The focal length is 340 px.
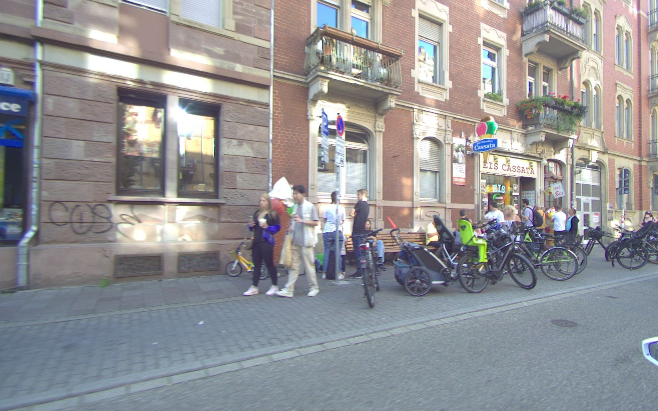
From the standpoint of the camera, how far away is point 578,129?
15.4m

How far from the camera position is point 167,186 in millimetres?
6654

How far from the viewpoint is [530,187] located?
13.6m

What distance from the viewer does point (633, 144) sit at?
1866 cm

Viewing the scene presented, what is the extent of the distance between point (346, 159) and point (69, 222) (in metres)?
6.23

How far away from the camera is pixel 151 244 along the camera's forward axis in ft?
21.1

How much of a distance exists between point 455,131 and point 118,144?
378 inches

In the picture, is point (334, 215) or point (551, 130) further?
point (551, 130)

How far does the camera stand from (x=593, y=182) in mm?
16888

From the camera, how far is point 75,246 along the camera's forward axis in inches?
230

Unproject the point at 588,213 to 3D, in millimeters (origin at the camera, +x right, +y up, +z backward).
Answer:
(12509, -262, -16418)

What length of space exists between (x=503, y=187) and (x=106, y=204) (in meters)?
12.7

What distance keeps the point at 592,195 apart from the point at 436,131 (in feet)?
37.5

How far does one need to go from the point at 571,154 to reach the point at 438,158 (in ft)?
27.7

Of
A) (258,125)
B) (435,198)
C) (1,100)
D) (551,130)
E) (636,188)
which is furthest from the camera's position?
(636,188)

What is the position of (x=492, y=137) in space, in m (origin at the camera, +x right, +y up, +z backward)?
(5.06, 2.11, -10.57)

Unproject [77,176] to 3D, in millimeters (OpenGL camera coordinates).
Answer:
(-4451, 537, -5926)

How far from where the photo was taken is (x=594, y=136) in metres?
16.3

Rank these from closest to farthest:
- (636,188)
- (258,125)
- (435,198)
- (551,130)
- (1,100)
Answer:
1. (1,100)
2. (258,125)
3. (435,198)
4. (551,130)
5. (636,188)

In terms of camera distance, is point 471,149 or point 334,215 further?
point 471,149

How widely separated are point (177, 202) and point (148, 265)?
1.28 meters

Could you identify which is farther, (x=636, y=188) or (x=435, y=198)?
(x=636, y=188)

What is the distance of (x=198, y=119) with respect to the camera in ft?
33.3
